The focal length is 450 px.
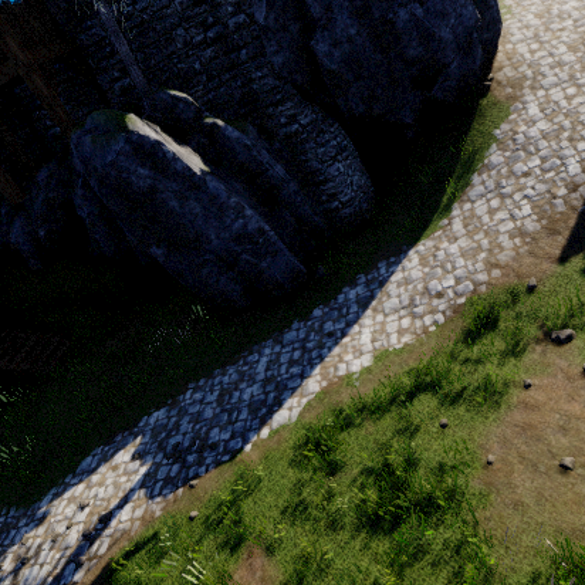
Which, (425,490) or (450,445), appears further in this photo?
(450,445)

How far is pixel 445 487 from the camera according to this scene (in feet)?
22.9

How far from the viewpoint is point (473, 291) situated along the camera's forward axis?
1008 centimetres

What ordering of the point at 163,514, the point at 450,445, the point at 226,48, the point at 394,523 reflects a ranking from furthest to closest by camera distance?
the point at 226,48, the point at 163,514, the point at 450,445, the point at 394,523

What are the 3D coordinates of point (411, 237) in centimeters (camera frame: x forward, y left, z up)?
(1292, -335, 145)

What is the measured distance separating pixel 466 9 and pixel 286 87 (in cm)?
515

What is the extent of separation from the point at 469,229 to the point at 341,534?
801cm

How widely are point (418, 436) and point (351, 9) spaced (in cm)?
1022

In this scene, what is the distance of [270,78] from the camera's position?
13.9 meters

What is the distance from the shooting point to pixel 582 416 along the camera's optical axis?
7012 mm

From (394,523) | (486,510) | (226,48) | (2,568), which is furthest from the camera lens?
(226,48)

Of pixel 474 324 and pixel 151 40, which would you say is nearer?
pixel 474 324

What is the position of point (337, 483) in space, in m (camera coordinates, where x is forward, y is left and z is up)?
(7.87, -0.82, -3.48)

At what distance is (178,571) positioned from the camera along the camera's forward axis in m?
7.74

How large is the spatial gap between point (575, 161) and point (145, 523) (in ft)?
41.5

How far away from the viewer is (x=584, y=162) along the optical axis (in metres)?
10.9

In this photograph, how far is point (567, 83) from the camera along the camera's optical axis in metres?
12.9

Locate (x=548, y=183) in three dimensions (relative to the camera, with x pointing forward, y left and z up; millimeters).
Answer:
(11048, -6121, 2514)

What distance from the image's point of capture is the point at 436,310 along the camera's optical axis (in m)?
10.3

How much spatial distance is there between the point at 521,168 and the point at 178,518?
1158 centimetres

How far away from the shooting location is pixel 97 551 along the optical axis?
8.88 meters

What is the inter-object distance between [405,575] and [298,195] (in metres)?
10.8

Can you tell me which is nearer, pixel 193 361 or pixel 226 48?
pixel 193 361
